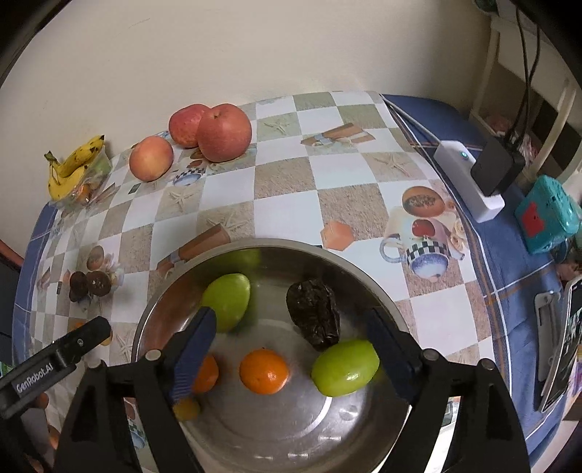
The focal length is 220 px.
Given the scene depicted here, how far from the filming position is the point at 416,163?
9.06 inches

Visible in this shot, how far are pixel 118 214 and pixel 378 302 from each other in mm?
363

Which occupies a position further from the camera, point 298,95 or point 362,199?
point 298,95

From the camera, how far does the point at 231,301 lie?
164mm

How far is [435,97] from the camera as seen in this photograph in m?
0.321

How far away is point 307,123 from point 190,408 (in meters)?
0.378

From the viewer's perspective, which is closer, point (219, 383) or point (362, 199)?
point (219, 383)

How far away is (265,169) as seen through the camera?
0.254m

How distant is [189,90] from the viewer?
11.91 inches

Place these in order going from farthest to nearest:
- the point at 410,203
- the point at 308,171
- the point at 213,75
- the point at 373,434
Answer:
the point at 213,75 → the point at 308,171 → the point at 410,203 → the point at 373,434

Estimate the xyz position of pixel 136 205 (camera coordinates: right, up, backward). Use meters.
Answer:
(-0.226, 0.066, -0.268)

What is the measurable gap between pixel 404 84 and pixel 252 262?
445mm

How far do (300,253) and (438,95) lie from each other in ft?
1.579

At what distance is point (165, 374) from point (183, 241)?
0.187 m

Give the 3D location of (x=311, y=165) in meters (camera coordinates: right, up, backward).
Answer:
(0.025, 0.097, -0.244)

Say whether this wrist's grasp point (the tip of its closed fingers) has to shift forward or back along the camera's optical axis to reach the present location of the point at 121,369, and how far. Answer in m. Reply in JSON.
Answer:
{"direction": "back", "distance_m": 0.072}

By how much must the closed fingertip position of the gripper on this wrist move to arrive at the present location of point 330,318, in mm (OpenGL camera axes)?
(29, -14, -30)

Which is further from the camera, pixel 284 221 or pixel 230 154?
pixel 230 154

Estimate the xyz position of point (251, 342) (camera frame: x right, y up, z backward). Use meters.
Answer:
(-0.033, -0.079, -0.178)

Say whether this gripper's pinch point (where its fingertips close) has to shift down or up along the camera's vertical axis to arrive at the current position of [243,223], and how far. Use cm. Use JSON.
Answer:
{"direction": "up", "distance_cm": 6.3}

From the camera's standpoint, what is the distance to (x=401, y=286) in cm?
18.1

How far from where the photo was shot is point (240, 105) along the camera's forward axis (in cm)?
34.5

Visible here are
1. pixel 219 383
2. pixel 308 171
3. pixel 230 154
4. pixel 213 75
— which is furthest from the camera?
pixel 213 75

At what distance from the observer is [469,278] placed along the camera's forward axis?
170mm

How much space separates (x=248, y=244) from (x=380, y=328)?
12.5cm

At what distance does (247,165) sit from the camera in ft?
0.877

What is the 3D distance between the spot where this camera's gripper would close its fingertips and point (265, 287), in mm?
69
